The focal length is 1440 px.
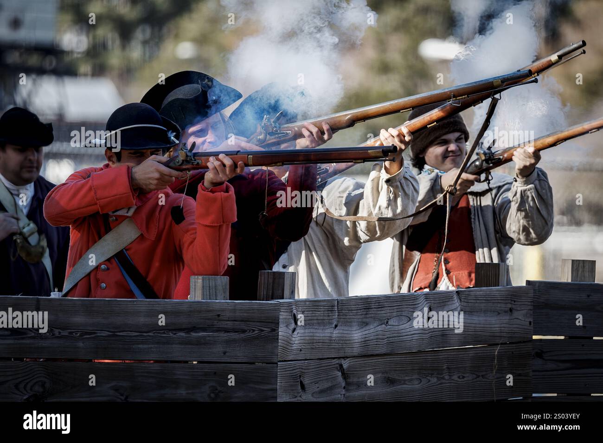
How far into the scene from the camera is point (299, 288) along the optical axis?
27.5 feet

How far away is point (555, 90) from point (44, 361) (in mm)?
6794

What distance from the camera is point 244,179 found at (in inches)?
295

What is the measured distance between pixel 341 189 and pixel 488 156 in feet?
3.04

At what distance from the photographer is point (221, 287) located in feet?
16.2

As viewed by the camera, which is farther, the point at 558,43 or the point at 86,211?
the point at 558,43

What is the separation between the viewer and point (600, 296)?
6672mm

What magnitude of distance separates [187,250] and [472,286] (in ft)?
10.3

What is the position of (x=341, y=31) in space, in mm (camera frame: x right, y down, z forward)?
(280, -1328, 10047)

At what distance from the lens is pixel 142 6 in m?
16.5

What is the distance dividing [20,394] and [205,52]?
994 centimetres

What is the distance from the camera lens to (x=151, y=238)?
550 centimetres

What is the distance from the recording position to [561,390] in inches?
252

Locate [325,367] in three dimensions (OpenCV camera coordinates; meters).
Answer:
(0.09, 0.52, 5.14)

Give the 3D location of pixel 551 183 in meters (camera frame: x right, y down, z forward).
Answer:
(2.38, -0.36, 13.69)

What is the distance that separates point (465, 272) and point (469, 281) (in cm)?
9

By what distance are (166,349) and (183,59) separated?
34.8ft

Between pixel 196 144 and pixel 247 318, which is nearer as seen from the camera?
pixel 247 318

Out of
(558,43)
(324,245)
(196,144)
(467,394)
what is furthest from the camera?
(558,43)

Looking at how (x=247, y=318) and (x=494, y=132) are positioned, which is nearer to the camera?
(x=247, y=318)

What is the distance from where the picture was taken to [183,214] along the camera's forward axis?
559 cm

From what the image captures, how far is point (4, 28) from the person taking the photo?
52.4ft

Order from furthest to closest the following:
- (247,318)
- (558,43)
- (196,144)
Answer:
(558,43) → (196,144) → (247,318)
